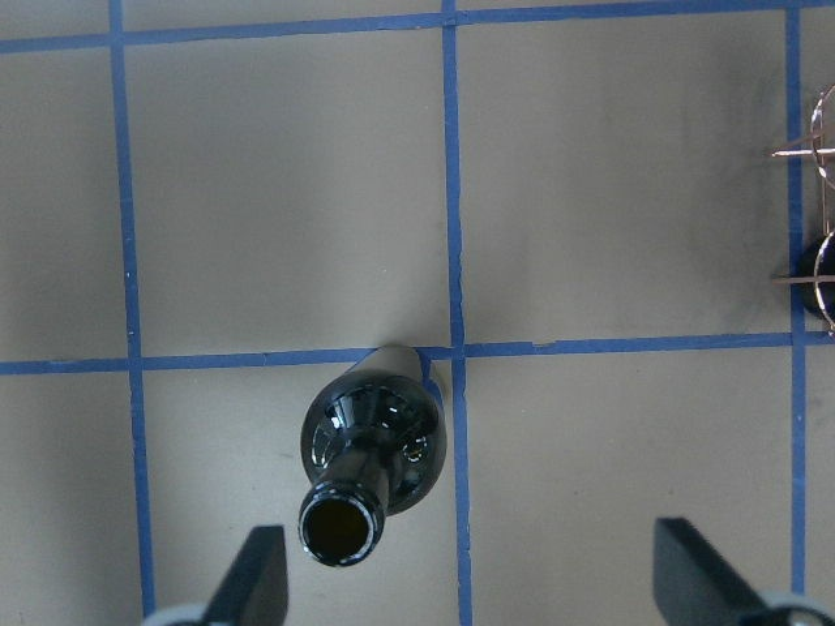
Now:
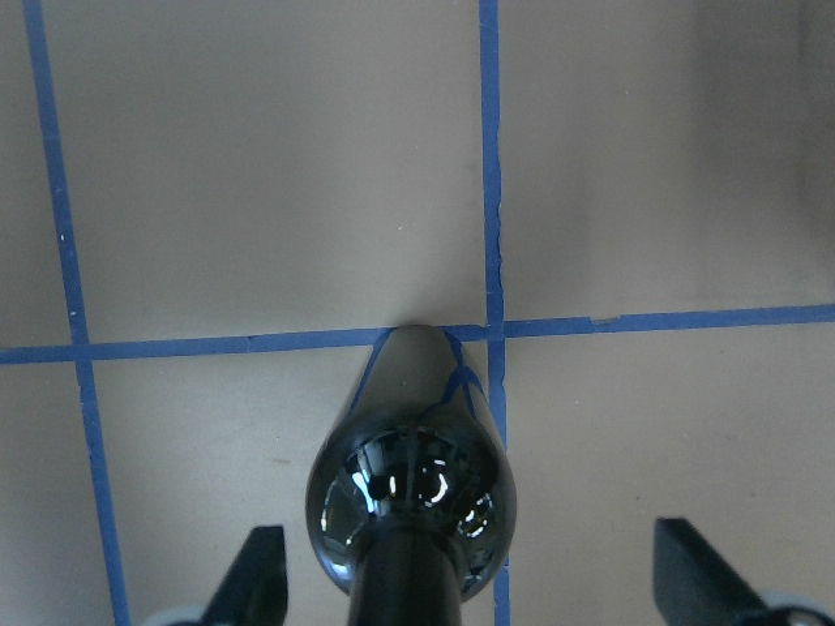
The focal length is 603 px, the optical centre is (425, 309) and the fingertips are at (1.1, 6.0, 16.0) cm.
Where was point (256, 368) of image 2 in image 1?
[270, 379]
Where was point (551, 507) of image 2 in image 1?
[504, 501]
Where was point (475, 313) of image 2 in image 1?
[442, 337]
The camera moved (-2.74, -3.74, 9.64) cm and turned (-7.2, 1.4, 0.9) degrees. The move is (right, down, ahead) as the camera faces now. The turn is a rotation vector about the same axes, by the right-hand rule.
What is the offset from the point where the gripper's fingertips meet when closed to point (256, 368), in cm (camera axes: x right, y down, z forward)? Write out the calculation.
Same point in image 1: (270, 379)
Lens distortion: small
Corrected for the turn = (270, 379) rotated by (7.2, -1.4, -0.9) degrees = (256, 306)
Parallax in y = 306 − 368 = -62 px
Pixels from centre = 306 − 309 = -3 px
Depth = (focal length × move down − pixels from centre × move ahead) / parallax = (603 × (-3.74) − (-3) × 9.64) / (-62) = (-2255.22 − (-28.92)) / (-62) = -2226.3 / (-62) = 35.9 cm
Right of the camera = (x − centre x) × depth / focal length = (256 − 425) × 35.9 / 603 = -10.1 cm
Down from the camera = (y − centre y) × depth / focal length = (368 − 309) × 35.9 / 603 = 3.5 cm
From the fingertips = (right, down, depth) − fingertips = (-10.1, 3.5, 35.9) − (1.1, 6.0, 16.0) = (-11.2, -2.5, 19.9) cm
Is that point where the fingertips would close? no
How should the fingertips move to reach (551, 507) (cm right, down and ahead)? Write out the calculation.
Same point in image 1: (504, 501)
Lens distortion: small
Corrected for the turn = (504, 501) rotated by (7.2, -1.4, -0.9) degrees = (489, 419)
Parallax in y = 419 − 507 = -88 px
Pixels from centre = 419 − 309 = 110 px
Depth = (focal length × move down − pixels from centre × move ahead) / parallax = (603 × (-3.74) − 110 × 9.64) / (-88) = (-2255.22 − 1060.4) / (-88) = -3315.62 / (-88) = 37.7 cm
Right of the camera = (x − centre x) × depth / focal length = (551 − 425) × 37.7 / 603 = 7.9 cm
Down from the camera = (y − centre y) × depth / focal length = (507 − 309) × 37.7 / 603 = 12.4 cm
From the fingertips = (right, down, depth) − fingertips = (7.9, 12.4, 37.7) − (1.1, 6.0, 16.0) = (6.8, 6.4, 21.7) cm
Is that point where the fingertips would close? no
